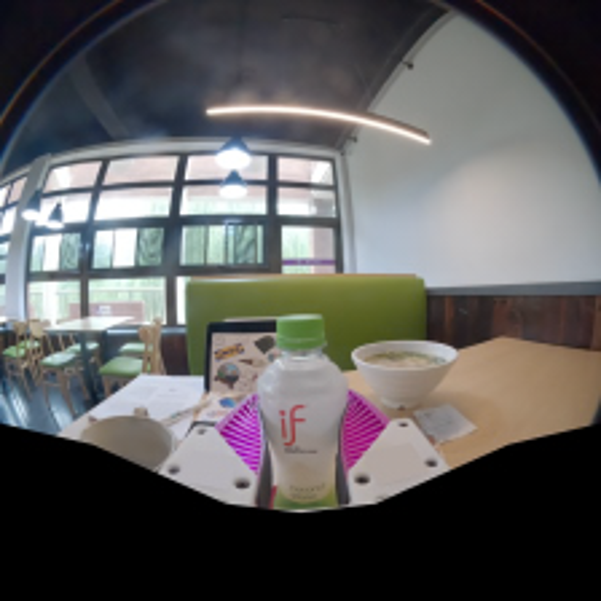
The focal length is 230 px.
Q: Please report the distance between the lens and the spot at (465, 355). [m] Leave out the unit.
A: 0.59
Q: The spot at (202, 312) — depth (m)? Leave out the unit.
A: 1.07
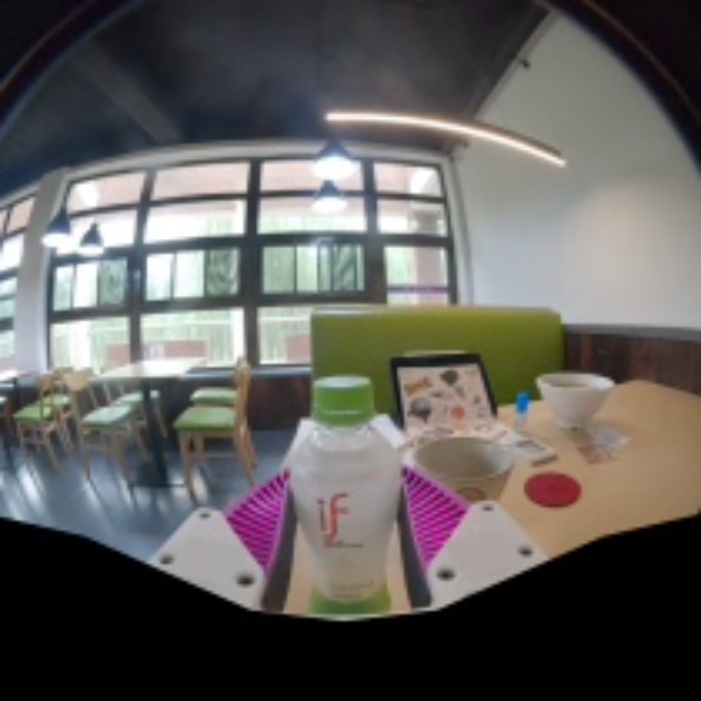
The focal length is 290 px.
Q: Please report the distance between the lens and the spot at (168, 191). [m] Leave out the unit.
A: 2.51
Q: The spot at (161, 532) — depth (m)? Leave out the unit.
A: 1.13
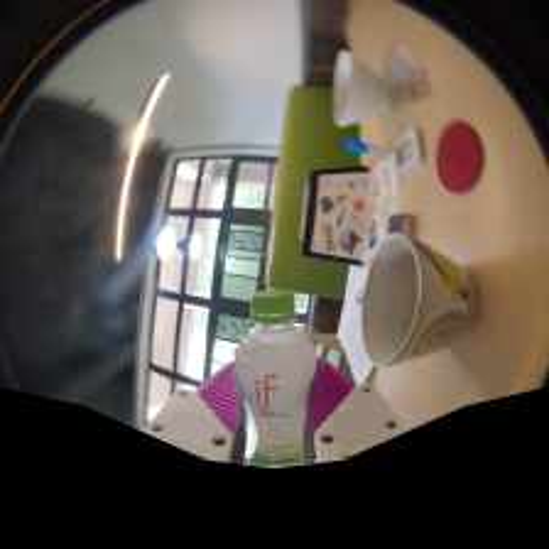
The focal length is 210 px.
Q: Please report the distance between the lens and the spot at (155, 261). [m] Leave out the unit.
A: 3.10
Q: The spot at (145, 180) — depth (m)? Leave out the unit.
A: 2.63
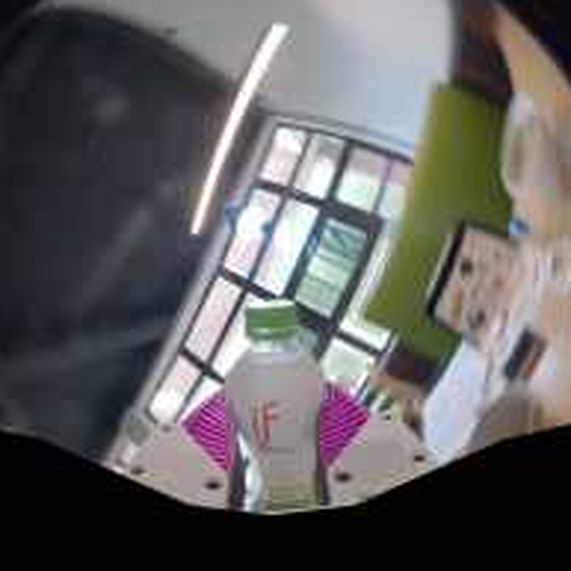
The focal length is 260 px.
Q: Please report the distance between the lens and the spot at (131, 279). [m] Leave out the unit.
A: 2.62
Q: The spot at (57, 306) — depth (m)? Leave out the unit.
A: 1.88
